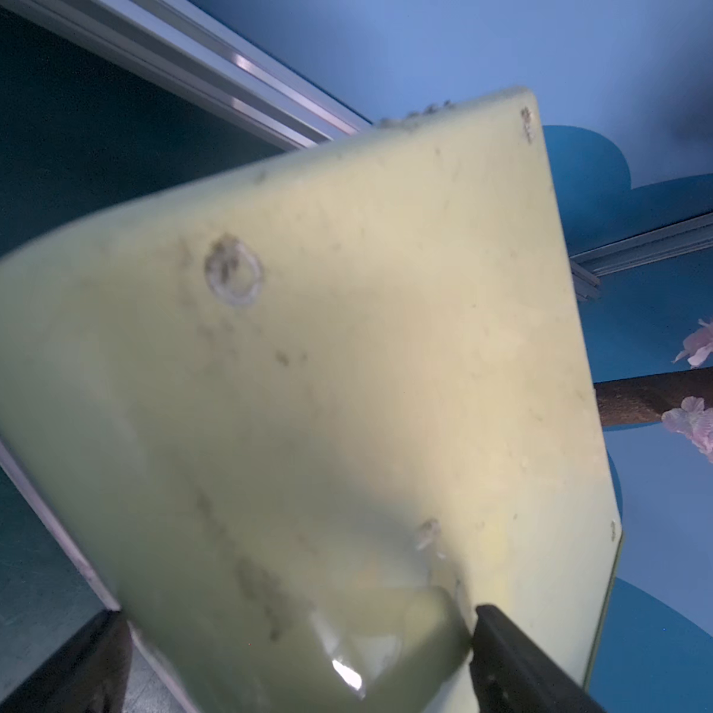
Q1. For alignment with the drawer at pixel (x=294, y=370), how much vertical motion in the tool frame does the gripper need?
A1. Up: 0.058 m.

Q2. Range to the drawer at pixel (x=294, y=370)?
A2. About 0.065 m.

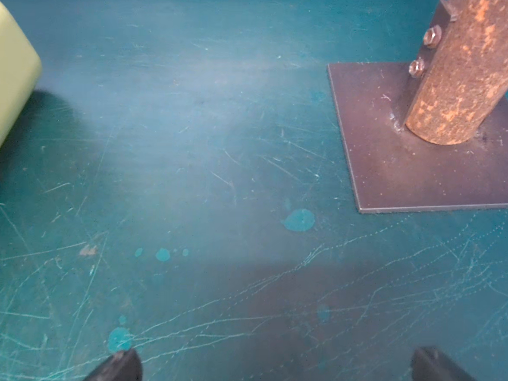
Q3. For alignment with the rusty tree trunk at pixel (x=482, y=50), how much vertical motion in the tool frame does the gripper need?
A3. Up: 0.091 m.

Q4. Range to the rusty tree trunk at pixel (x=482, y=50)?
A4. About 0.175 m.

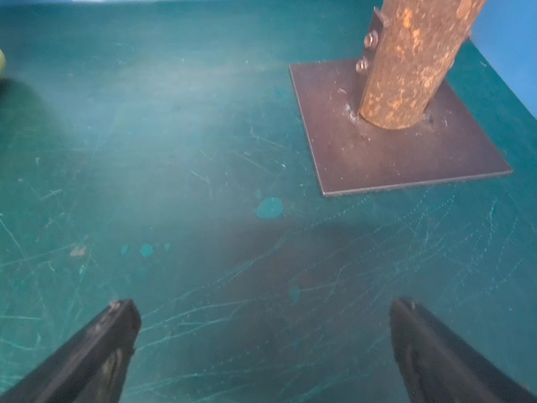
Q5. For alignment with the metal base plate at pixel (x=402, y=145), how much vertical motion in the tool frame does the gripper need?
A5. Up: 0.006 m.

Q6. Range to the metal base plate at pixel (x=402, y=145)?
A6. About 0.227 m.

